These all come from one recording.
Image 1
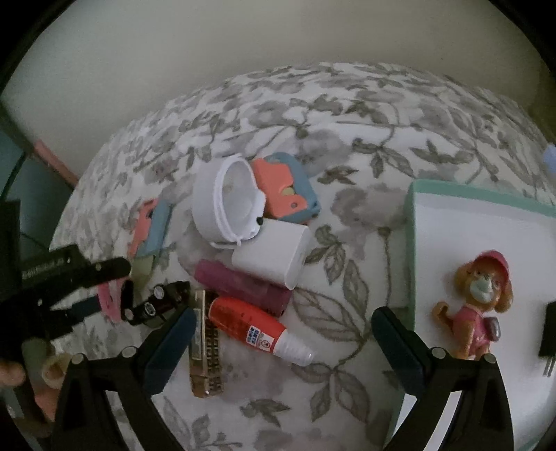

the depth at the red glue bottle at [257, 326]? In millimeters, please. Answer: 126
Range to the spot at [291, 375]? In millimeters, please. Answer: 126
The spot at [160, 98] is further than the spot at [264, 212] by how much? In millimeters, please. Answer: 278
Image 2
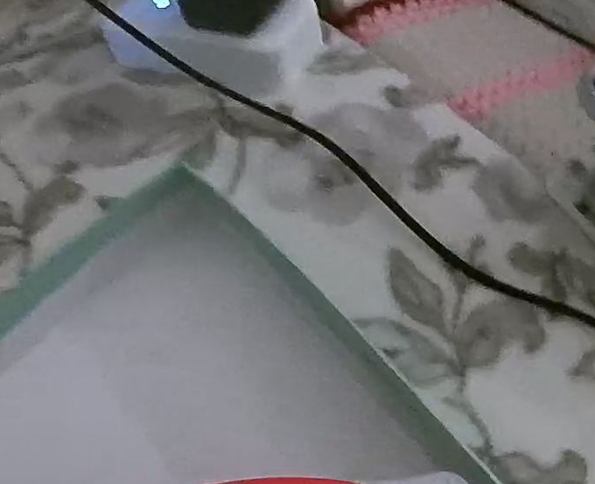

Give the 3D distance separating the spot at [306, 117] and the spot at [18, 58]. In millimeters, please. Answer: 229
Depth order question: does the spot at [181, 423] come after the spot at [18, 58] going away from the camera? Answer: no
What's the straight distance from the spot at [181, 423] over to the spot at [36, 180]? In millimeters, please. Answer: 159
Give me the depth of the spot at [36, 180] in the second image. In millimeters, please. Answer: 258
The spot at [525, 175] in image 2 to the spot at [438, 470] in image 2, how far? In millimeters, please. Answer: 130
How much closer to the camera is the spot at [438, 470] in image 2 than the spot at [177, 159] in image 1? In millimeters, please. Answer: 100
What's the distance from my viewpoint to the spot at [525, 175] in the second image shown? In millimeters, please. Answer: 217
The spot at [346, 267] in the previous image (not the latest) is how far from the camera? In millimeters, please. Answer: 147
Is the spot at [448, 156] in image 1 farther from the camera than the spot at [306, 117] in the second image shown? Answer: no
